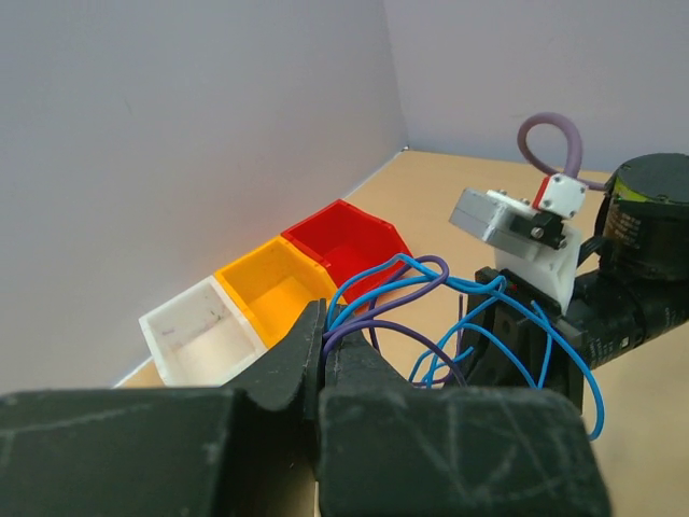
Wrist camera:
**Tell me how far into the scene the spot at (396, 360) sits, measured from the camera. Reply in plain English.**
It's 52.2 centimetres away.

**Give me the direct distance from the spot at (559, 323) to the spot at (346, 254). Reply in plain English.**
That's roughly 49.1 centimetres.

**Is the camera more than 20 centimetres away from the spot at (596, 375)?**
Yes.

